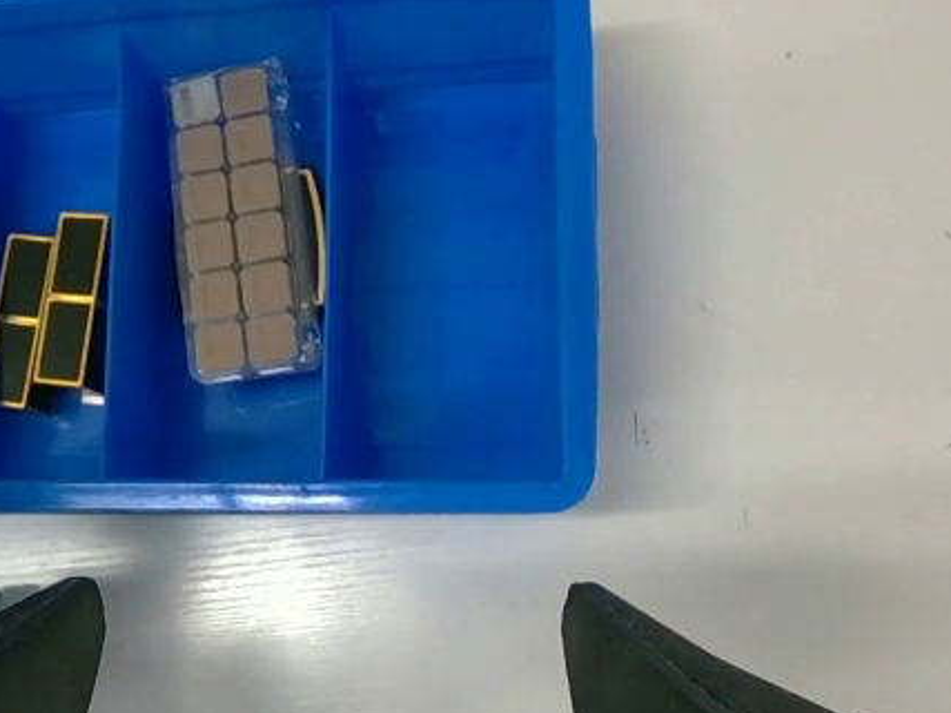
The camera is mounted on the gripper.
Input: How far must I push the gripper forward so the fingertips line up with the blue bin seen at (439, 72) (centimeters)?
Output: 28.2 cm
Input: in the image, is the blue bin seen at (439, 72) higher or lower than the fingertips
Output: higher
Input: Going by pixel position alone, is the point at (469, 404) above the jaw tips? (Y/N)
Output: Y
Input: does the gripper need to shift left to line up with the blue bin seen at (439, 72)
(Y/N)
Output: N
